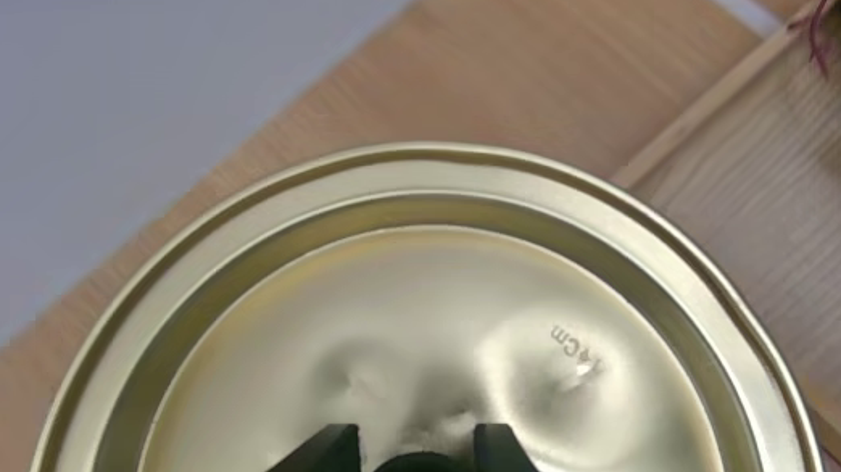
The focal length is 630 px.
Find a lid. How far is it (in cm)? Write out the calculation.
Location: (414, 293)
Opposite edges: (84, 346), (810, 432)
Apparent size = √((810 − 84)² + (432 − 346)²) = 731 px
Physical size ≈ 16.1 cm
Distance from the camera = focal length × physical size / apparent size = 630 × 16.1 / 731 = 13.9 cm
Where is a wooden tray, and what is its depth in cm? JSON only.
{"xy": [780, 169], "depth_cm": 26.9}
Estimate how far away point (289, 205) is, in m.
0.144
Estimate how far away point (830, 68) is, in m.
0.278
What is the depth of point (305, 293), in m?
0.148
